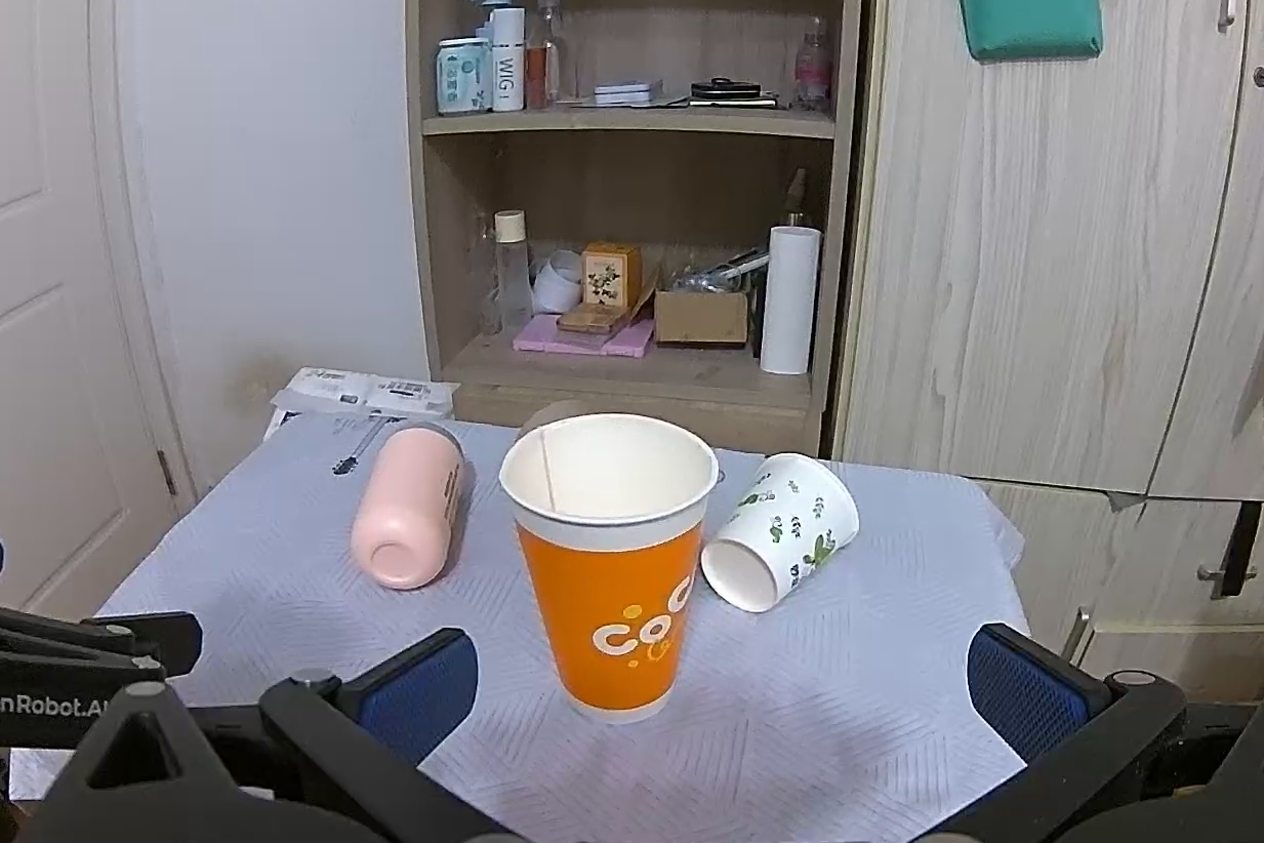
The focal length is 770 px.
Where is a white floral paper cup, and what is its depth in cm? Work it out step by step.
Location: (780, 530)
Edges: (732, 605), (831, 469)
Size in the image = √((831 − 732)² + (605 − 469)²) = 168 px
Physical size ≈ 10.1 cm
Depth = focal length × physical size / size in the image = 770 × 10.1 / 168 = 46.3 cm
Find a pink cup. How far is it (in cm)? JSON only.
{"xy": [412, 510], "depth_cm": 42.3}
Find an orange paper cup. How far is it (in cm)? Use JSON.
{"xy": [618, 570], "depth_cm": 30.3}
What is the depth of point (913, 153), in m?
0.673
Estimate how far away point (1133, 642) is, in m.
0.939
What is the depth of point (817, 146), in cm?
97.3
